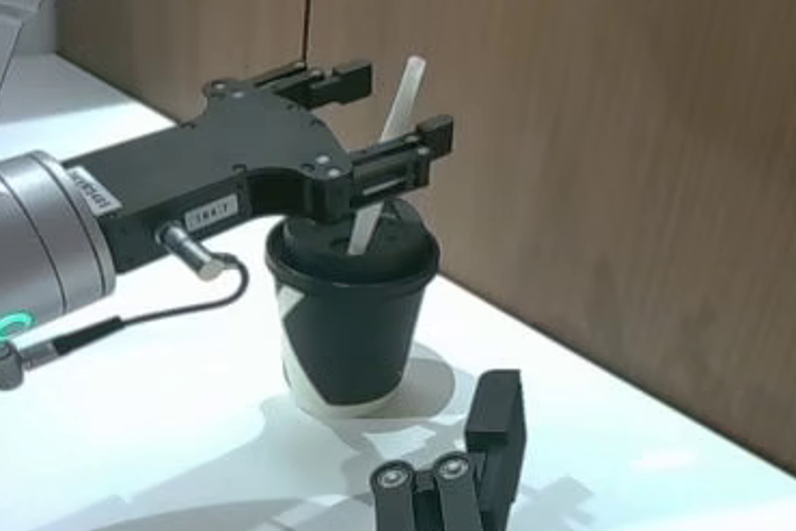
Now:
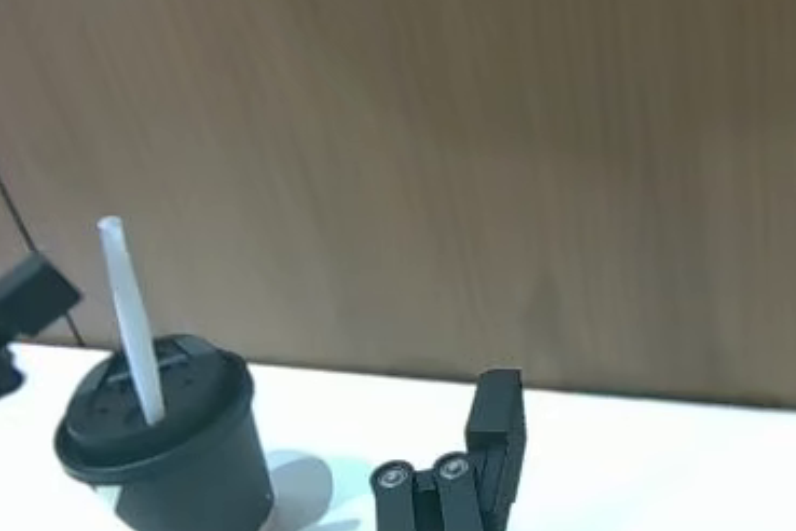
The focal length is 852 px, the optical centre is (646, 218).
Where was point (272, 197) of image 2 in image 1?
[516, 124]
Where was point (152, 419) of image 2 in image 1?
[352, 252]
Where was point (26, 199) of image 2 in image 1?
[317, 48]
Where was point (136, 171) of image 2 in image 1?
[416, 58]
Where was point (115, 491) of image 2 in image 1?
[295, 296]
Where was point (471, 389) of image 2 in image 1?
[602, 372]
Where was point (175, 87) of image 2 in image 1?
out of view
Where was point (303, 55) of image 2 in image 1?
[604, 10]
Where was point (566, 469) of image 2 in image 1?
[662, 480]
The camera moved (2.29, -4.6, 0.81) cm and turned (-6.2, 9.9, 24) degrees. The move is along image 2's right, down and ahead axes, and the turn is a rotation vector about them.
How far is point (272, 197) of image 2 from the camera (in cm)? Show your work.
In image 1: (516, 124)
Lens distortion: small
Corrected for the turn = (516, 124) rotated by (6.2, -9.9, -24) degrees = (312, 122)
Disparity in y = 122 - 197 = -75 px
Pixels from centre = 122 - 218 = -96 px
Depth = (focal length × move down - pixels from centre × move ahead) / disparity = (852 × (-4.6) - (-96) × 0.81) / (-75) = (-3919.2 - (-77.76)) / (-75) = -3841.44 / (-75) = 51.2 cm
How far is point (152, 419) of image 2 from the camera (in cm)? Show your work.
In image 1: (352, 252)
Lens distortion: small
Corrected for the turn = (352, 252) rotated by (6.2, -9.9, -24) degrees = (206, 318)
Disparity in y = 318 - 419 = -101 px
Pixels from centre = 318 - 218 = 100 px
Depth = (focal length × move down - pixels from centre × move ahead) / disparity = (852 × (-4.6) - 100 × 0.81) / (-101) = (-3919.2 - 81) / (-101) = -4000.2 / (-101) = 39.6 cm
